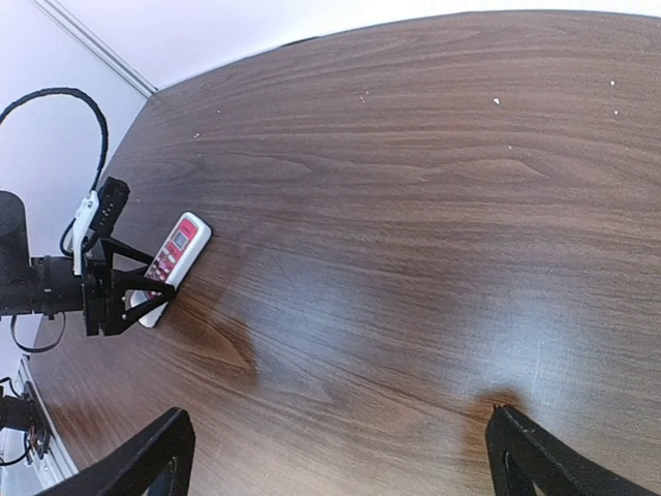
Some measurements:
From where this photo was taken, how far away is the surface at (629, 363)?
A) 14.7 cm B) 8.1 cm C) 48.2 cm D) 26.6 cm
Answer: A) 14.7 cm
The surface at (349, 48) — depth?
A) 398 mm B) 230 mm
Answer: A) 398 mm
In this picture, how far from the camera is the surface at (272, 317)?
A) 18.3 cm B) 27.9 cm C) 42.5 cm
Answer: B) 27.9 cm
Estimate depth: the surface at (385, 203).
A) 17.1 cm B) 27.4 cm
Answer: B) 27.4 cm
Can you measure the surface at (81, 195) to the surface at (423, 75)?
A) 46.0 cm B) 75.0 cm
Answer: B) 75.0 cm
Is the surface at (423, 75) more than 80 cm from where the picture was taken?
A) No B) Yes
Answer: A) No
